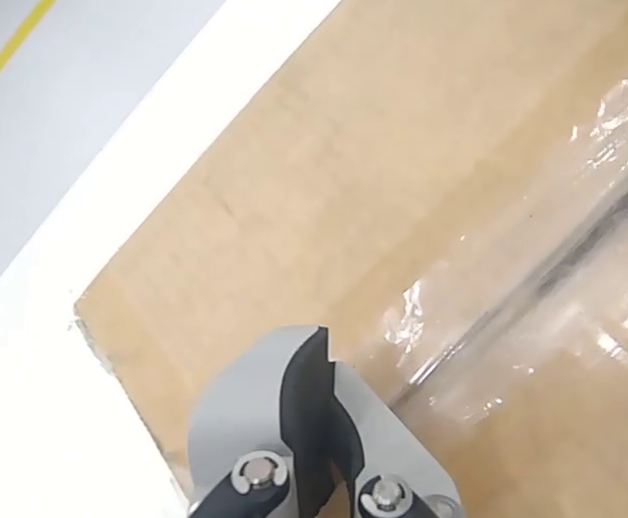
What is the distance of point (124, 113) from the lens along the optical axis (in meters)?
1.47

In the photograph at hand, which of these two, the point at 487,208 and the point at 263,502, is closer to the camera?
the point at 263,502

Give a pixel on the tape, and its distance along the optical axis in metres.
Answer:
(606, 177), 0.127 metres

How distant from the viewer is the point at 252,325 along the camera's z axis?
0.15 metres

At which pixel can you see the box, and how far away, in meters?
(606, 488), 0.099 meters

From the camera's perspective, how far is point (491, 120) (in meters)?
0.15

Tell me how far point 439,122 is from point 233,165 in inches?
2.86

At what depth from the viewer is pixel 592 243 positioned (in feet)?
0.40

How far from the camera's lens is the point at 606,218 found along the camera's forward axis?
0.12 metres

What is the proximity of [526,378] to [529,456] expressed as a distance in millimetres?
20

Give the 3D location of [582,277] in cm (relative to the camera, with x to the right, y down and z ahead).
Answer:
(6.8, 0.4, 12.0)

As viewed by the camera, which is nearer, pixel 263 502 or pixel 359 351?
pixel 263 502

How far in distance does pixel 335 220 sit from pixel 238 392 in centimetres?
7.2

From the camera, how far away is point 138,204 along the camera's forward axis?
1.448ft

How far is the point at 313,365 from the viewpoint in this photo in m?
0.11

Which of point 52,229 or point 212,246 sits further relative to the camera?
point 52,229

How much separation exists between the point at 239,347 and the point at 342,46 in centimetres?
10.9

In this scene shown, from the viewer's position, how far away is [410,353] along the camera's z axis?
130 mm

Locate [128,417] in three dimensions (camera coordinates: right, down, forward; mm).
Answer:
(-149, 124, 365)
